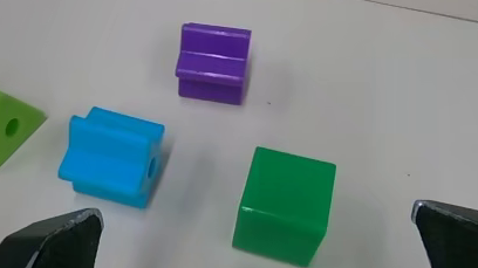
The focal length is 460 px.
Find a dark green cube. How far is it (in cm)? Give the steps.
Position in the image: (286, 204)
Opposite edges: (273, 259), (297, 156)
Size in the image = √((297 - 273)² + (259 - 156)²) = 106 px
True size ≈ 3.7 cm
Depth = focal length × true size / size in the image = 460 × 3.7 / 106 = 16.1 cm
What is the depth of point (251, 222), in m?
0.15
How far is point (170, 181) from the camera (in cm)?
18.0
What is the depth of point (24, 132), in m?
0.19
